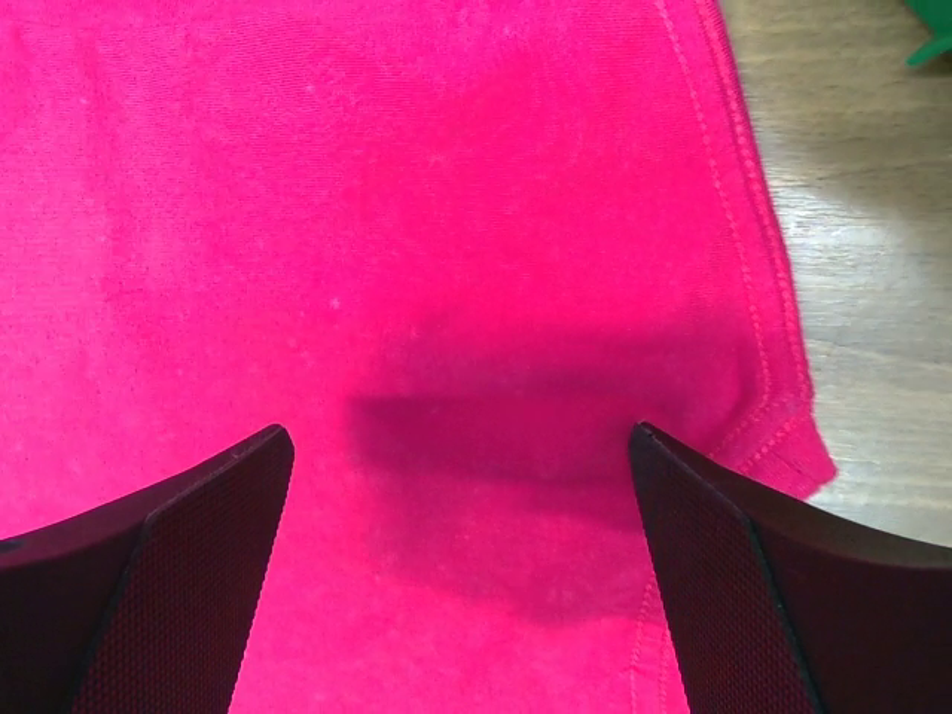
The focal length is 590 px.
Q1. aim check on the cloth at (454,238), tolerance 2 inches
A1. yep

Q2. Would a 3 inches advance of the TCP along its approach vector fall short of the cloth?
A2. nope

